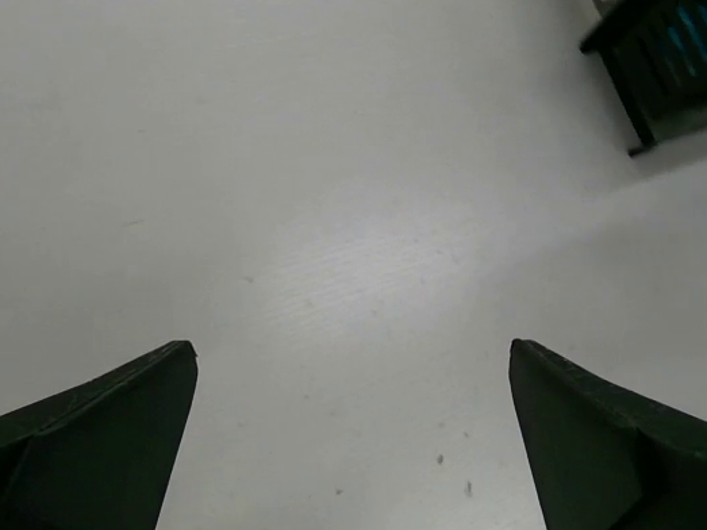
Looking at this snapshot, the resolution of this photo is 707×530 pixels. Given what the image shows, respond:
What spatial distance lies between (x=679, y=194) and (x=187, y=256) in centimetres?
39.4

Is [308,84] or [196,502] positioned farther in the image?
[308,84]

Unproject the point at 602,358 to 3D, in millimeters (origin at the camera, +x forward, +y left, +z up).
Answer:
(383, -185, -70)

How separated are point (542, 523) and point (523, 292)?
6.31 inches

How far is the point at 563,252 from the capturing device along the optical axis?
40.0 cm

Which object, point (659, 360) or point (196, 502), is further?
point (659, 360)

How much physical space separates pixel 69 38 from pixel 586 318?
417 mm

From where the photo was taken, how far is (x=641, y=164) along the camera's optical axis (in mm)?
435

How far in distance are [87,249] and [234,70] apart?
162mm

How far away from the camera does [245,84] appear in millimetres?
388

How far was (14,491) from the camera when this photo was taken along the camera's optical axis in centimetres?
7.6

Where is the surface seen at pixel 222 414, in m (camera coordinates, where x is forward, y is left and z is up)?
(0.326, 0.081, -0.093)

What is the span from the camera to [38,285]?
32.7 cm

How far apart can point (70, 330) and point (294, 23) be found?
10.60 inches

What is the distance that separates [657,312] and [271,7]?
14.87 inches

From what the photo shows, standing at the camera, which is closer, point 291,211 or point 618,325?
point 291,211

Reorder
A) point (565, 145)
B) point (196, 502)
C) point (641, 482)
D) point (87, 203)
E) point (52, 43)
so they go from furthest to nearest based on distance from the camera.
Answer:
point (565, 145), point (52, 43), point (87, 203), point (196, 502), point (641, 482)

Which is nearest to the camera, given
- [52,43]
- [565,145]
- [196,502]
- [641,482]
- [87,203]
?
[641,482]

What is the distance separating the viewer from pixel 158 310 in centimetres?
33.6

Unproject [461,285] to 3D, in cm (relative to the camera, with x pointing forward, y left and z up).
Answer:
(37.7, -7.8, -1.5)

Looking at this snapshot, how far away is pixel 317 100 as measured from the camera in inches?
15.53

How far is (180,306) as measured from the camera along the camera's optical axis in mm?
339

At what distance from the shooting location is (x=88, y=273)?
1.096ft
